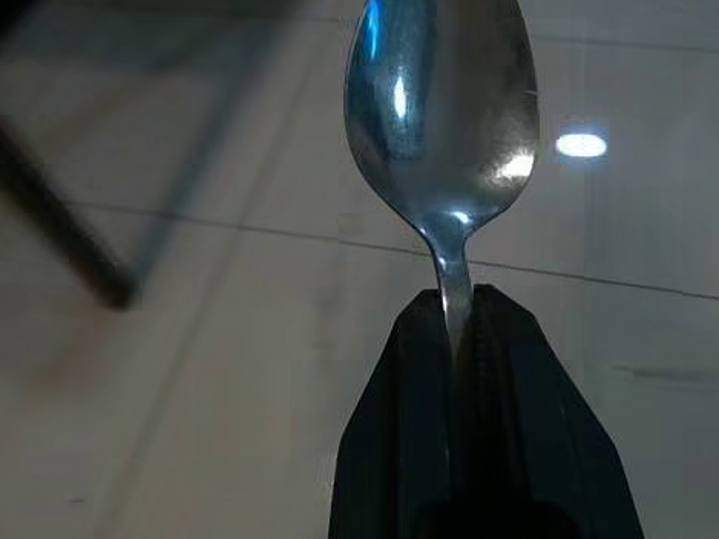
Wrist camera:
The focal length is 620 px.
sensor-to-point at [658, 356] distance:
81.2 centimetres
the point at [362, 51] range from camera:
12.4 centimetres
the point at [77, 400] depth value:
88.9 centimetres
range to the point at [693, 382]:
79.4 centimetres
